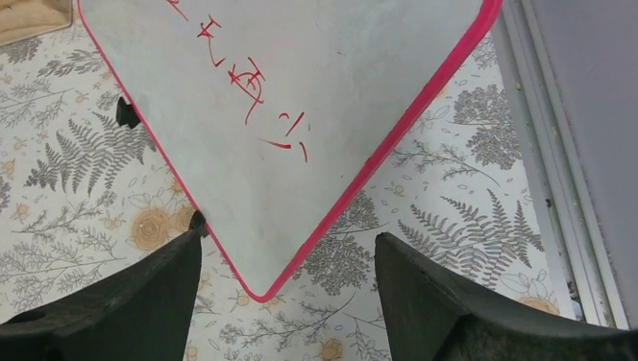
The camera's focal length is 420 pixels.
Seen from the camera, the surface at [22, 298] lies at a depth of 40 cm.
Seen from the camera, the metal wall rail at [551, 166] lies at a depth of 43 cm.
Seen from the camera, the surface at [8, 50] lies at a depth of 49 cm.
